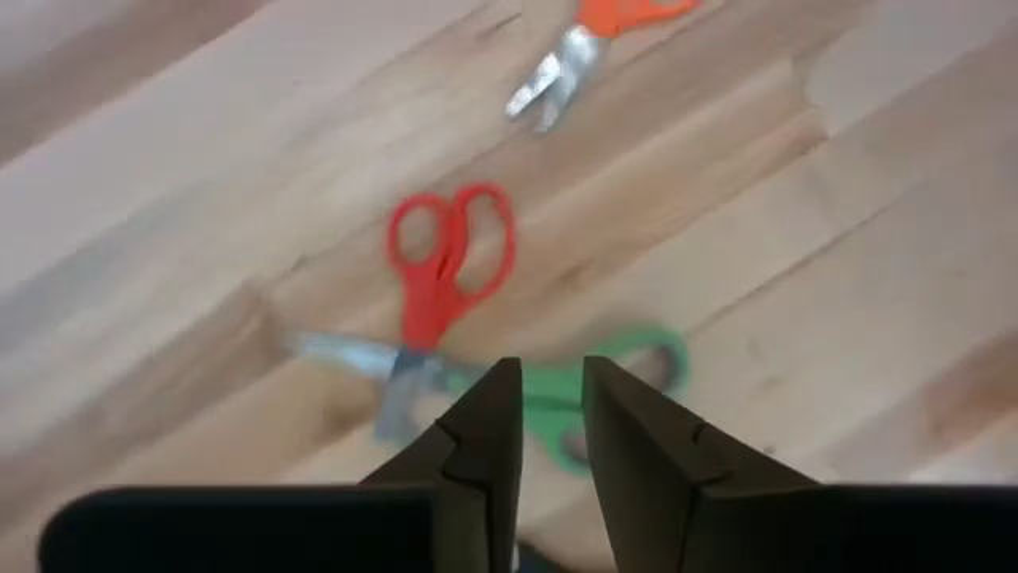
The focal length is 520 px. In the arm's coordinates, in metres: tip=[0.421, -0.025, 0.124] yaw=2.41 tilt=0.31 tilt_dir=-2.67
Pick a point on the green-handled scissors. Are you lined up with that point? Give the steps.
Green-handled scissors: at (379, 360)
Spot straight below the gripper: (503, 315)
Offset right in the image ≈ -0.057 m
Offset up in the image ≈ -0.020 m
Image right, in the arm's axes = (cos(yaw), sin(yaw)) = (cos(2.41), sin(2.41)) = (-0.744, 0.668)
Image up, in the arm's axes = (-sin(yaw), cos(yaw)) = (-0.668, -0.744)
Move = offset right × image right + offset up × image up = -0.057 × (-0.744, 0.668) + (-0.020) × (-0.668, -0.744) = (0.056, -0.023) m
Target = tip + move = (0.421, -0.025) + (0.056, -0.023) = (0.477, -0.048) m
Distance to move = √(0.056² + (-0.023)²) = 0.061 m
Lined up (within 0.02 m)? 0.061 ≥ 0.02, so no
